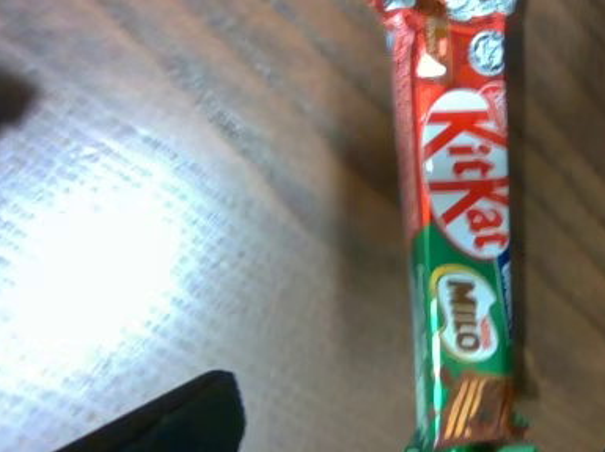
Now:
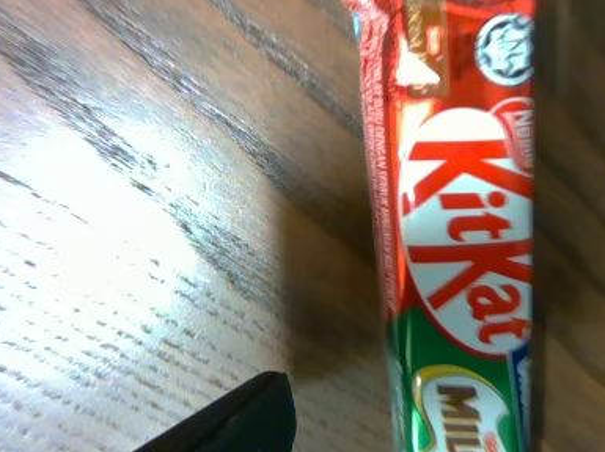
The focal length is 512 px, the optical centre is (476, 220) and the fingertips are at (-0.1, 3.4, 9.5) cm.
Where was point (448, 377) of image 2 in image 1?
[454, 274]
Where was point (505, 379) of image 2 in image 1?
[493, 276]
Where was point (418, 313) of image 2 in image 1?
[433, 228]
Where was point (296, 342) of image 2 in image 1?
[341, 262]
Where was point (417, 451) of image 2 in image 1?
[434, 330]
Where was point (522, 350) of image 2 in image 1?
[504, 255]
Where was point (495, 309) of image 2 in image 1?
[485, 226]
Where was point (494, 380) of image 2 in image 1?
[485, 277]
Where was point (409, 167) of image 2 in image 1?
[427, 129]
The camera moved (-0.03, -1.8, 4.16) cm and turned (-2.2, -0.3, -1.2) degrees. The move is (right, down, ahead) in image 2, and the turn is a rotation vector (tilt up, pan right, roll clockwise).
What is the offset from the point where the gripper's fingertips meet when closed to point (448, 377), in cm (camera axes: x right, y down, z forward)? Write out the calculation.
Match in image 1: (454, 274)
Lens distortion: small
With the camera's turn undone = (454, 274) rotated by (2.2, 0.3, 1.2) degrees = (456, 254)
Shift in y = 254 - 377 = -123 px
Pixels from centre = 254 - 220 = 34 px
Depth = (focal length · move down - pixels from centre · move ahead) / shift = (512 · (-1.8) - 34 · 4.16) / (-123) = (-921.6 - 141.44) / (-123) = -1063.04 / (-123) = 8.6 cm
Right of the camera = (x - centre x) · depth / focal length = (448 - 476) · 8.6 / 512 = -0.5 cm
Down from the camera = (y - centre y) · depth / focal length = (377 - 220) · 8.6 / 512 = 2.6 cm
From the fingertips = (right, down, depth) - fingertips = (-0.5, 2.6, 8.6) - (-0.1, 3.4, 9.5) = (-0.4, -0.8, -0.9) cm
Would closing now pinch that exact spot? maybe
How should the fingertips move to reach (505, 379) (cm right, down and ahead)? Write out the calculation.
Match in image 1: (493, 276)
Lens distortion: small
With the camera's turn undone = (493, 276) rotated by (2.2, 0.3, 1.2) degrees = (495, 257)
Shift in y = 257 - 379 = -122 px
Pixels from centre = 257 - 220 = 37 px
Depth = (focal length · move down - pixels from centre · move ahead) / shift = (512 · (-1.8) - 37 · 4.16) / (-122) = (-921.6 - 153.92) / (-122) = -1075.52 / (-122) = 8.8 cm
Right of the camera = (x - centre x) · depth / focal length = (505 - 476) · 8.8 / 512 = 0.5 cm
Down from the camera = (y - centre y) · depth / focal length = (379 - 220) · 8.8 / 512 = 2.7 cm
From the fingertips = (right, down, depth) - fingertips = (0.5, 2.7, 8.8) - (-0.1, 3.4, 9.5) = (0.6, -0.7, -0.7) cm
Would closing now pinch that exact spot? yes
